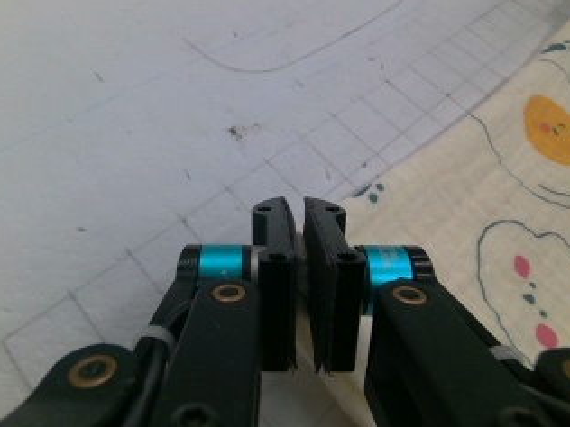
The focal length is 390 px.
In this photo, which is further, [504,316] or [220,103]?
[220,103]

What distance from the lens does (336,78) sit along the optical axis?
18.0 cm

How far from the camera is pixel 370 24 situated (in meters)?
0.208

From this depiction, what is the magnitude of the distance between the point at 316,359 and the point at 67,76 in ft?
0.452

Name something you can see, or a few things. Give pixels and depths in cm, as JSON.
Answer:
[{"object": "cloth", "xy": [505, 204], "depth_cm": 16.3}]

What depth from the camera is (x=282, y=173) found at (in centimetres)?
14.7

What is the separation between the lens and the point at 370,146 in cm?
16.4

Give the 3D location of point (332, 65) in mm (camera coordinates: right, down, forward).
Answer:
(22, -69, 184)

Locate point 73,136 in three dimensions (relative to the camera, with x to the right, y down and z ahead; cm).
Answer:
(-7.5, -2.8, 13.3)

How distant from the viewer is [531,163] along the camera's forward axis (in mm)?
178

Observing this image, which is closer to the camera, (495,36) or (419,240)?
(419,240)

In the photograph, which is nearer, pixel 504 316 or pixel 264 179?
pixel 504 316

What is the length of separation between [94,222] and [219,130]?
0.057 m

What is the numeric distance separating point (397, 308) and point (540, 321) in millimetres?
86

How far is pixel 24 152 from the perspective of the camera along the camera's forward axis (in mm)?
126

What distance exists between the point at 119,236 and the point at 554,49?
9.41 inches

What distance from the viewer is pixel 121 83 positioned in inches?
5.90

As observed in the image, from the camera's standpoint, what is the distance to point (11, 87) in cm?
13.7
